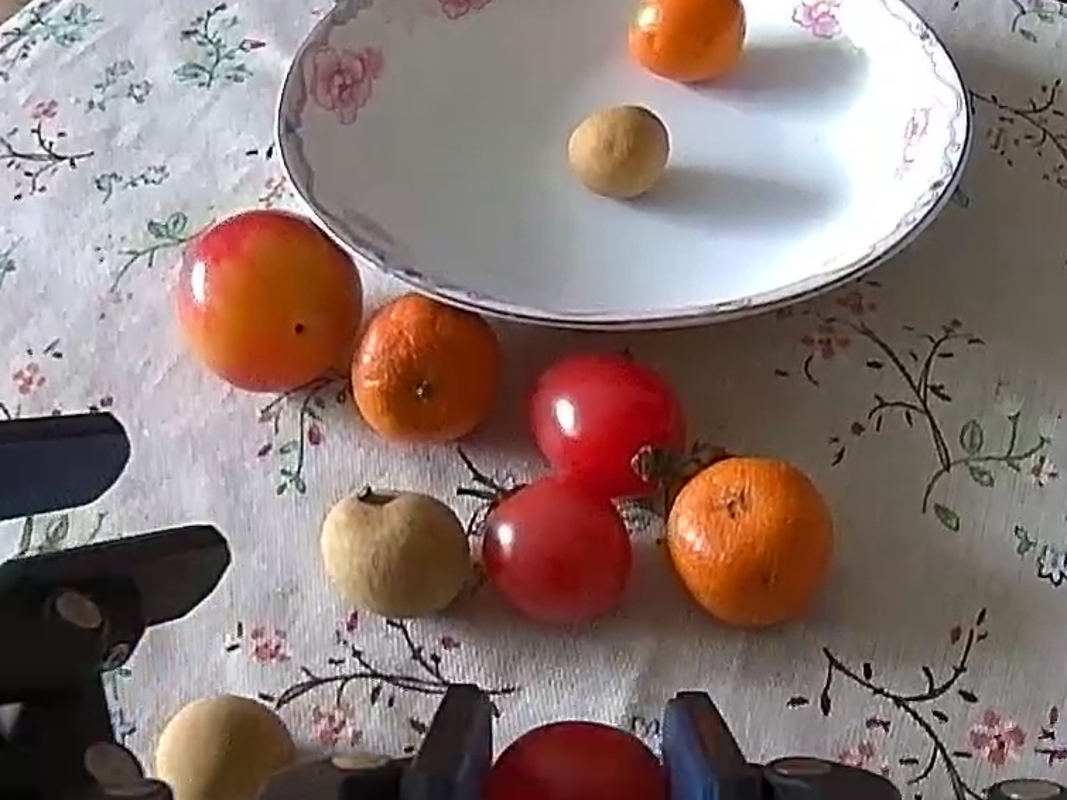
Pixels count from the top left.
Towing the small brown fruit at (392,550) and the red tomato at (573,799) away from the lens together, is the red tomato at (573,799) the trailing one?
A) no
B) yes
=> B)
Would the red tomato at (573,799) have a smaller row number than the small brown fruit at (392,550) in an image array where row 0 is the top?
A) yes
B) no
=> B)
